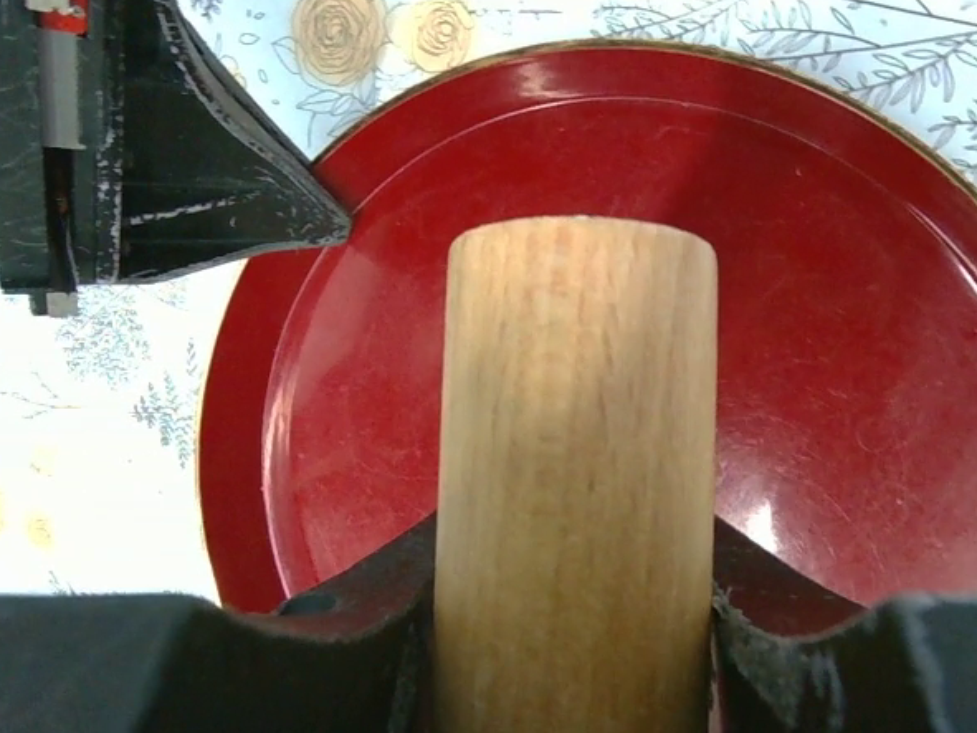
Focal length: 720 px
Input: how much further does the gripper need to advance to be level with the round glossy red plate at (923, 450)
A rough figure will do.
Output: Approx. 4 centimeters.
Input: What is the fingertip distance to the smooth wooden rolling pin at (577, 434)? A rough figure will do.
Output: Something like 7 centimeters.
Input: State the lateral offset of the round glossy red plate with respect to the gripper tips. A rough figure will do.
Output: It's 10 centimeters to the right.
